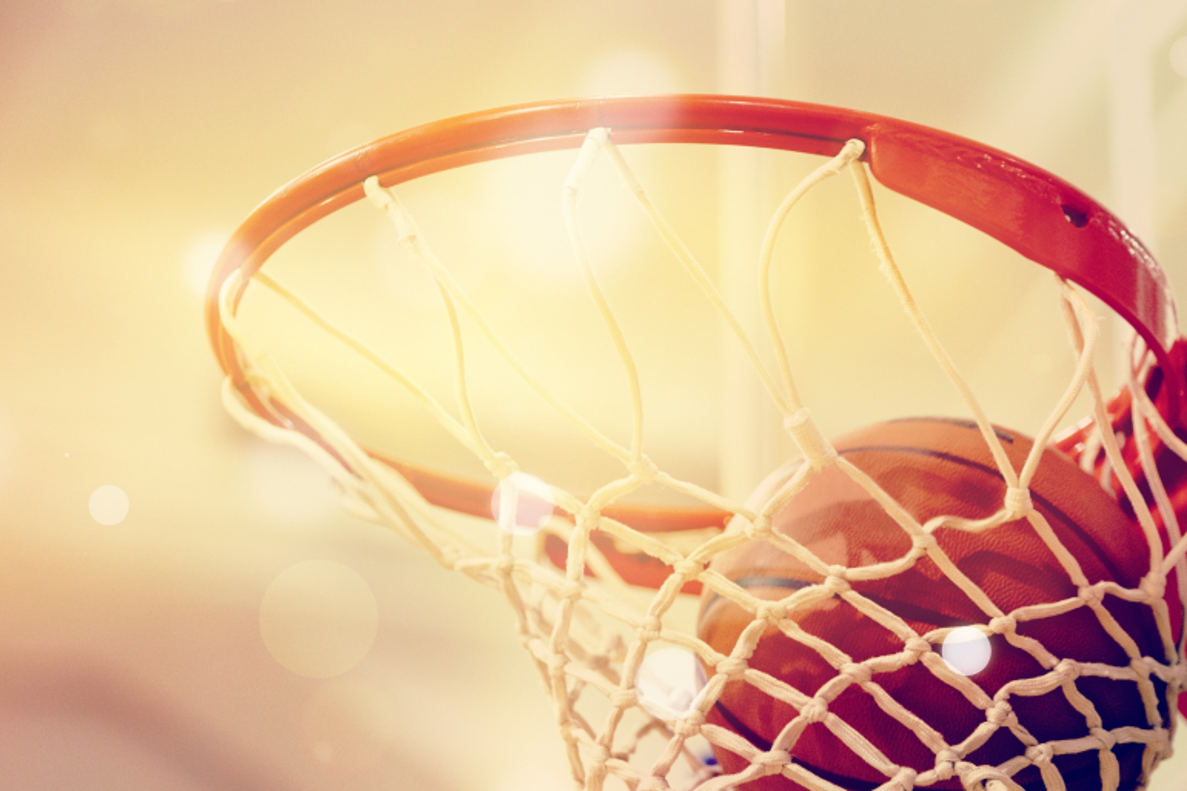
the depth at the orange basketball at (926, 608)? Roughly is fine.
0.56 meters

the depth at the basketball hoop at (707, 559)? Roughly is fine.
0.57 meters

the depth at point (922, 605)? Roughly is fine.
0.56 meters

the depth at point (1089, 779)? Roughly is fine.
0.59 meters

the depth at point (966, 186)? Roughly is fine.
0.55 meters

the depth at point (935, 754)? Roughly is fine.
0.56 meters

